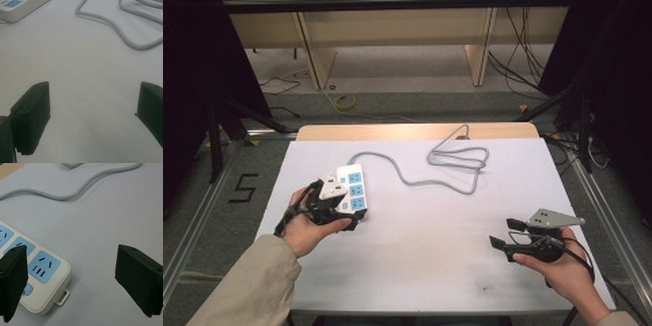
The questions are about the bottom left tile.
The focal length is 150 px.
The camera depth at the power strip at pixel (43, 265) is 0.18 metres.
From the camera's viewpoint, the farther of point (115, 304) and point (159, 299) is point (115, 304).
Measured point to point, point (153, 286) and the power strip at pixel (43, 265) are 0.13 metres apart.
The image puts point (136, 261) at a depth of 0.09 metres.
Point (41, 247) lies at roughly 0.19 metres from the camera.
